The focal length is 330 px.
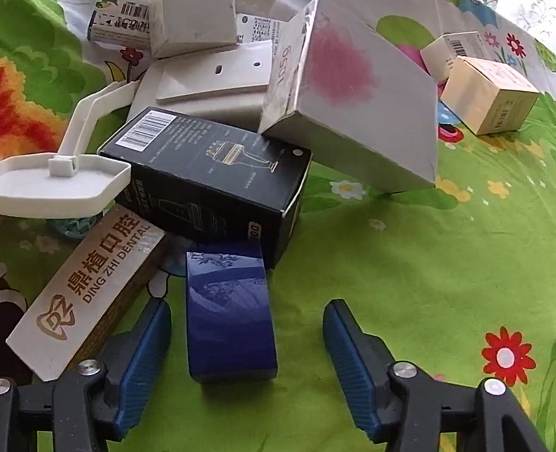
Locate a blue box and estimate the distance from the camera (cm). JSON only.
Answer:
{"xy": [230, 318], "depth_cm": 9.9}

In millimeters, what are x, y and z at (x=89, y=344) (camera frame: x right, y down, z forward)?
(-68, 44, 100)

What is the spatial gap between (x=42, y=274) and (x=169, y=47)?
137mm

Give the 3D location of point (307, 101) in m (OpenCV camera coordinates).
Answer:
(0.012, -0.046, 0.115)

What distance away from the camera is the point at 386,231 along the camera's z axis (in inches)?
6.36

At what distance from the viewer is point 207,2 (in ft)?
0.491

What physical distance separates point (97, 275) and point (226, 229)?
55mm

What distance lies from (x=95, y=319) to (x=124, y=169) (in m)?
0.058

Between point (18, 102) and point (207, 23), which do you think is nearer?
point (18, 102)

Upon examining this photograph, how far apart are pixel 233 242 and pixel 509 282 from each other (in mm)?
156

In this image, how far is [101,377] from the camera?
6.9 cm

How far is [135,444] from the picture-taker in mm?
90

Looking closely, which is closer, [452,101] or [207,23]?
[207,23]

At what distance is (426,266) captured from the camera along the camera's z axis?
152 millimetres

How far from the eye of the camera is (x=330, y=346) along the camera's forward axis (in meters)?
0.114

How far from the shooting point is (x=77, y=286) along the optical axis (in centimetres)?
10.7

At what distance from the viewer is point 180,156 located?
0.121m

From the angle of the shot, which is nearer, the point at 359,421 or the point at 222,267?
the point at 359,421
